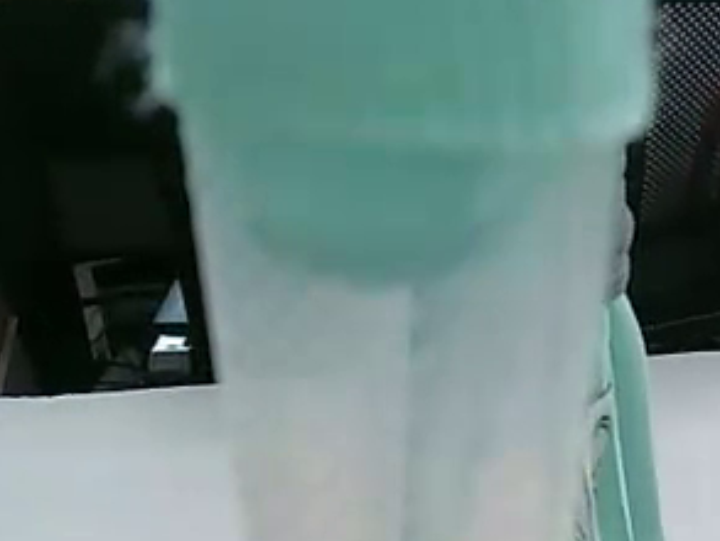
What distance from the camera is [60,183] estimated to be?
5.284 ft

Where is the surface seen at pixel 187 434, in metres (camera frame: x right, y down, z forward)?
(-0.077, 0.073, 0.503)

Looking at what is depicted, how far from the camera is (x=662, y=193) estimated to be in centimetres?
65.9

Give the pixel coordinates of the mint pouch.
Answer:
(406, 284)

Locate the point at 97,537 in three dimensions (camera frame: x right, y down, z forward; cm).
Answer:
(-10.3, 10.5, 44.1)

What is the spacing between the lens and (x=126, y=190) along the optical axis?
1.624 m

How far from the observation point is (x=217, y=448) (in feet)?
1.614

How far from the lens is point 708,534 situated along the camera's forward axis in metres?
0.424

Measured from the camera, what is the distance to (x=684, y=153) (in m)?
0.643

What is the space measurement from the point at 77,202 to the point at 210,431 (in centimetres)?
117.9

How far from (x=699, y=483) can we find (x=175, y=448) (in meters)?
0.228

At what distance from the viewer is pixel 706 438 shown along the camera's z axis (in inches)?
19.11

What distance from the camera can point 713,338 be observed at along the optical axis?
28.65 inches
